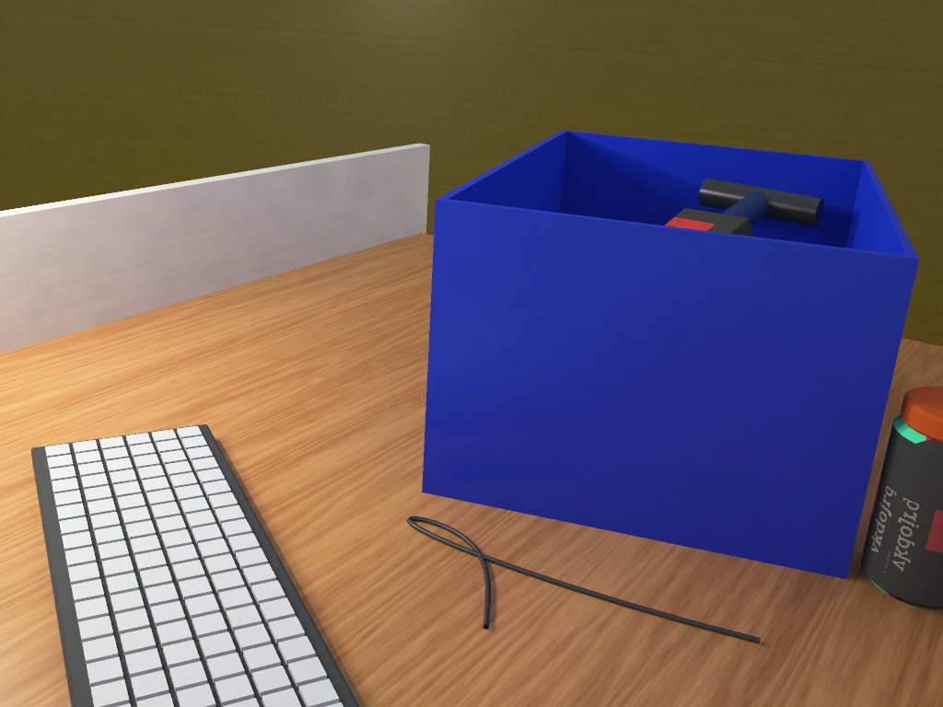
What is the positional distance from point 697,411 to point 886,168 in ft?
8.908

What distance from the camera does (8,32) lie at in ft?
9.816

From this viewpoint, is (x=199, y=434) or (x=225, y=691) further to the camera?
(x=199, y=434)

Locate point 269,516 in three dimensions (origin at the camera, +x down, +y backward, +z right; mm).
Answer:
(114, -682, -141)

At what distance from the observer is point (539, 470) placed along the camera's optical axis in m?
0.693

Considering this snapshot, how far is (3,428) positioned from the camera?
785mm

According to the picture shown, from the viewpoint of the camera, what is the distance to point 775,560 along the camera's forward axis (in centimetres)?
66.1

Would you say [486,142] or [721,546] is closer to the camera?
[721,546]

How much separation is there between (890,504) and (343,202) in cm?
86.6

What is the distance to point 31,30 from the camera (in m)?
2.987

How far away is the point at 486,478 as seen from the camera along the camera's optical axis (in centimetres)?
70.7

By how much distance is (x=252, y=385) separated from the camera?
35.30 inches

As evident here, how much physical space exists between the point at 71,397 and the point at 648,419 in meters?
0.504

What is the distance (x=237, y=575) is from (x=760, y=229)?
63.6 cm

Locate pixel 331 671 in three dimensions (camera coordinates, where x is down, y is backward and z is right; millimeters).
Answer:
(167, -513, -74)

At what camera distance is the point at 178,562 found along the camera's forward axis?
0.595 m

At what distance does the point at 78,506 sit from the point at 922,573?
1.785 ft

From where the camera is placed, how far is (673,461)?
660mm

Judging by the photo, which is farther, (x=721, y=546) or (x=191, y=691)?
(x=721, y=546)

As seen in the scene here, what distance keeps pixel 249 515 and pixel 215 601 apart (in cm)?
10.1

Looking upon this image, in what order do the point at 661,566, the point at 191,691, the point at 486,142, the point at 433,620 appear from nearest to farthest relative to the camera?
the point at 191,691
the point at 433,620
the point at 661,566
the point at 486,142

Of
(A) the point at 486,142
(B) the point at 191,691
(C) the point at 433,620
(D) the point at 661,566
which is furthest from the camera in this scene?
(A) the point at 486,142

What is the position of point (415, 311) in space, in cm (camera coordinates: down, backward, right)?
(-4.8, -112.4, -6.4)
